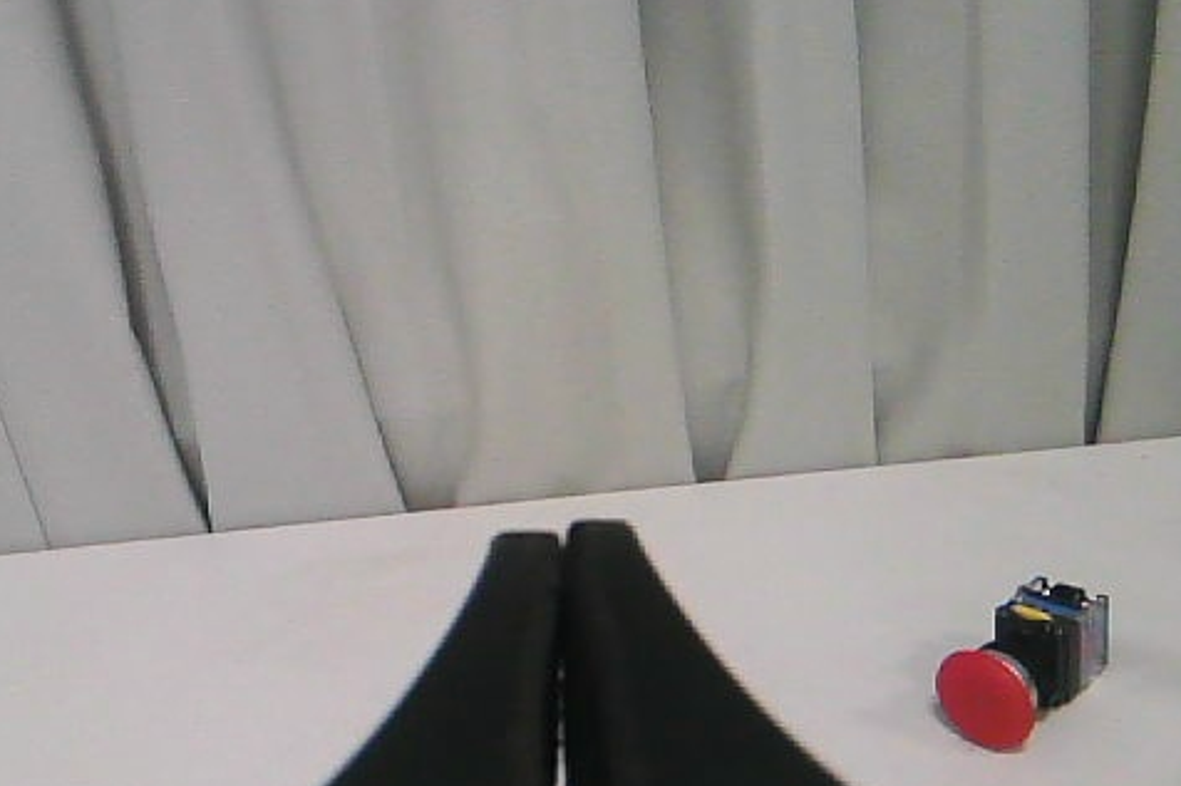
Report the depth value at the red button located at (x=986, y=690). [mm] 448 mm.
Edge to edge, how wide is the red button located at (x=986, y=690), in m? 0.035 m.
